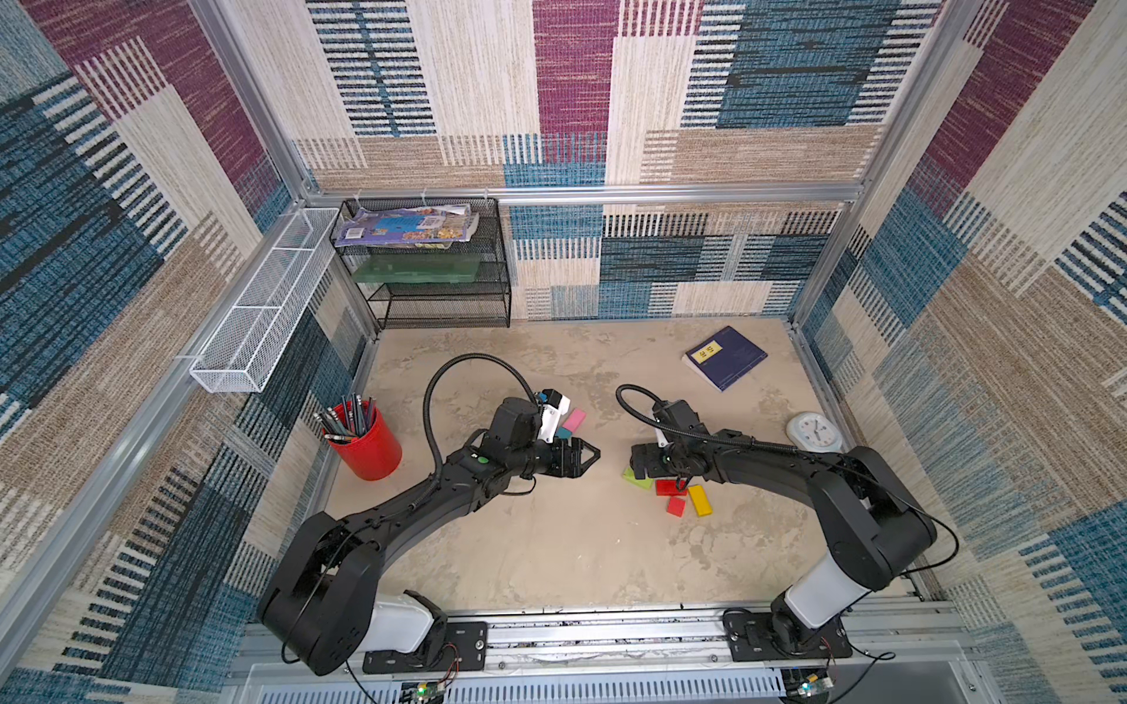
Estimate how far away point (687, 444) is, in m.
0.743
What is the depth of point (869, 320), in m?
0.987
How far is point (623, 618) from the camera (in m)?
0.791
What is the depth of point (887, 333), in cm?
93.4
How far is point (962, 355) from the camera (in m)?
0.751
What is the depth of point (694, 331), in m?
1.212
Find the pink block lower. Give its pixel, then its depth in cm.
(576, 417), 103.4 cm
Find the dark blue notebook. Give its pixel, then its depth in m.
(726, 355), 1.148 m
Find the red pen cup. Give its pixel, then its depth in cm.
(354, 429), 90.3 cm
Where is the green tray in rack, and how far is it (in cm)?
(436, 268), 102.9 cm
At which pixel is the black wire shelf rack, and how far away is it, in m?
(416, 263), 1.039 m
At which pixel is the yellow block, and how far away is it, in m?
(702, 503), 0.902 m
